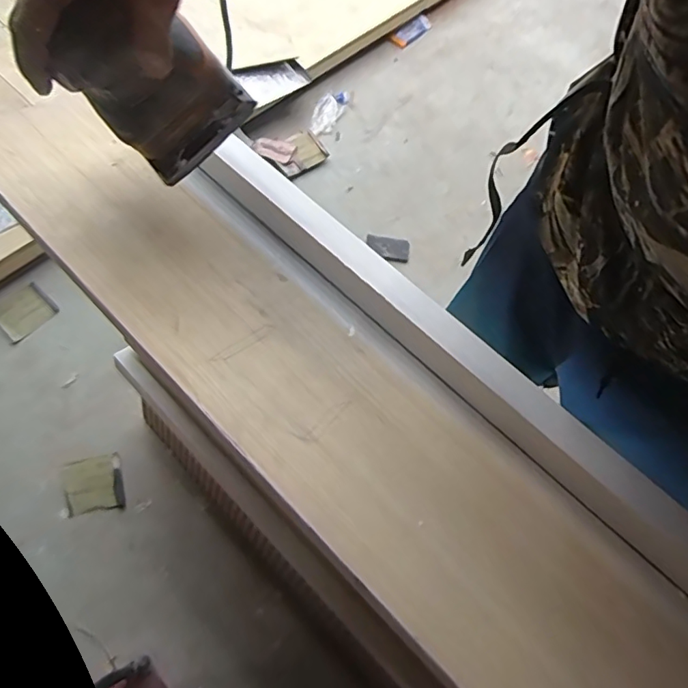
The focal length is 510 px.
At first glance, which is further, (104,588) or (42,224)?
(104,588)

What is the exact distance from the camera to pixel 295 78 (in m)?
1.432

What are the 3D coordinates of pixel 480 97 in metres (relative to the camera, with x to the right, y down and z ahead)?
(0.430, -0.773, 1.601)

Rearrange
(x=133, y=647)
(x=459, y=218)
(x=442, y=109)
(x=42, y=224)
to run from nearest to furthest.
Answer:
(x=42, y=224)
(x=133, y=647)
(x=459, y=218)
(x=442, y=109)

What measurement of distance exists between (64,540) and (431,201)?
3.837 feet

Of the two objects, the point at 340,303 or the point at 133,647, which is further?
the point at 133,647

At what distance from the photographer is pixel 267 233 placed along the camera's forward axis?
0.499 metres

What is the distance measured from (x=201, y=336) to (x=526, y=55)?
175.6 centimetres

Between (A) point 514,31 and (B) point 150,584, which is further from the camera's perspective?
(A) point 514,31

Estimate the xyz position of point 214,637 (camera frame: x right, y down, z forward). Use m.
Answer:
(-0.238, 0.539, 0.936)

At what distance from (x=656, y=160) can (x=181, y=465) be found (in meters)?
1.021

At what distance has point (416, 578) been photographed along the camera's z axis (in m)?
0.327

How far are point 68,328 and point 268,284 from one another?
0.904 meters

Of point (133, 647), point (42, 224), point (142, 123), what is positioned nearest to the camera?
point (142, 123)

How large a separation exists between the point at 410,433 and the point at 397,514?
73 millimetres

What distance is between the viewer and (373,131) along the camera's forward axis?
4.916ft

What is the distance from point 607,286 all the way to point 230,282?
12.39 inches

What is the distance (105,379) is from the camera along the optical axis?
1113 millimetres

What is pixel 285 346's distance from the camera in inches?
16.23

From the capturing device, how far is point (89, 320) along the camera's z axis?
1177mm

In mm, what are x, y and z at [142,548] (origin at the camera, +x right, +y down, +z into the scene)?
(-390, 397, 989)

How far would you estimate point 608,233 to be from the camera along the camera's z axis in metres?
0.402

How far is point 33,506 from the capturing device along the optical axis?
0.990m
